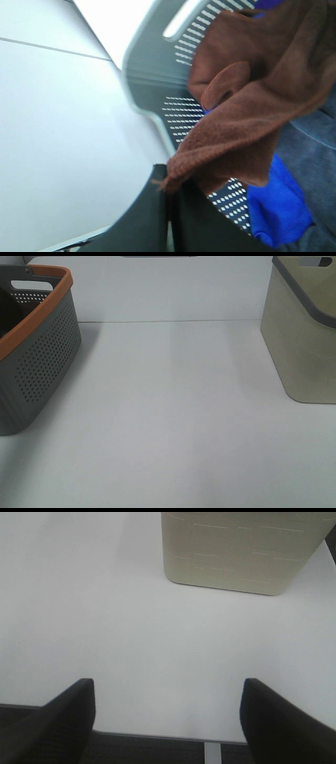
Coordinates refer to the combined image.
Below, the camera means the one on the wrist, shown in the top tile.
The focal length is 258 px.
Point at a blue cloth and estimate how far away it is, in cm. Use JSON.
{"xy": [278, 205], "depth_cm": 35.2}
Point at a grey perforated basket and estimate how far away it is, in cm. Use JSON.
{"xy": [153, 67], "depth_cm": 39.1}
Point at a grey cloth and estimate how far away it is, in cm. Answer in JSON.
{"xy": [310, 147], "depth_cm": 32.9}
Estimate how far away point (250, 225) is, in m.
0.348
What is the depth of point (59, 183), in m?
0.373
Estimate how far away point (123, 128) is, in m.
0.540
